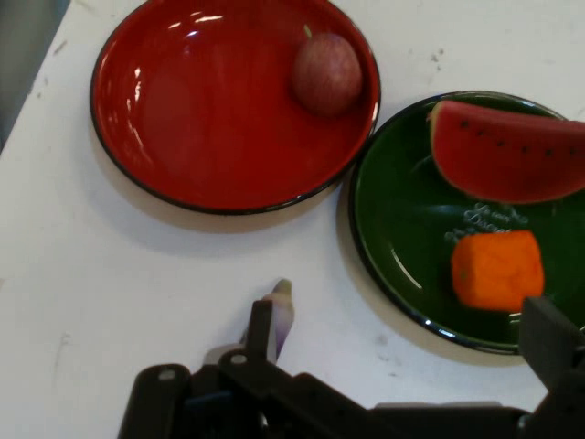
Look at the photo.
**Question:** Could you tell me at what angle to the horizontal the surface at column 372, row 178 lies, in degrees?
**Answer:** 49

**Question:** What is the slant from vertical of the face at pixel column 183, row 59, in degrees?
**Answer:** 81

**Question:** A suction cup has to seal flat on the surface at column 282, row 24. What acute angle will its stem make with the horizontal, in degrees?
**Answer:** 63

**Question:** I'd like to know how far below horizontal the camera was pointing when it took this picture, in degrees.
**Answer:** 65

